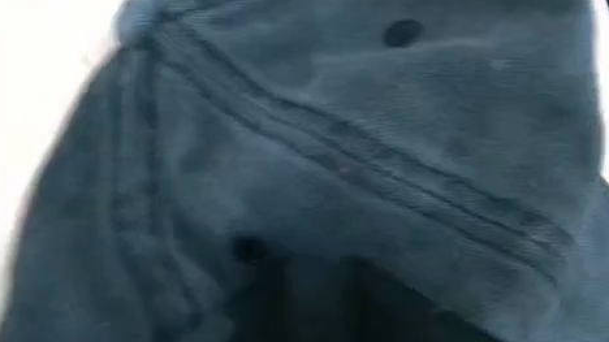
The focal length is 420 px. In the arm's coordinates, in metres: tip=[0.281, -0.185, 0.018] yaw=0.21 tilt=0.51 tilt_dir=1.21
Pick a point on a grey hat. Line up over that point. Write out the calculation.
Grey hat: pixel (338, 112)
Where the gripper would land: (319, 278)
Gap right in the image: about 0.005 m
Gap up in the image: about 0.045 m
Image right, in the arm's axes = (cos(yaw), sin(yaw)) = (cos(0.21), sin(0.21)) = (0.978, 0.208)
Image up, in the arm's axes = (-sin(yaw), cos(yaw)) = (-0.208, 0.978)
Move = gap right * image right + gap up * image up = 0.005 * (0.978, 0.208) + 0.045 * (-0.208, 0.978) = (-0.004, 0.045) m
New position = tip + move = (0.281, -0.185) + (-0.004, 0.045) = (0.277, -0.140) m
Length of the move = sqrt((-0.004)^2 + 0.045^2) = 0.045 m
Lined up to begin with (within 0.02 m)? 0.045 >= 0.02, so no
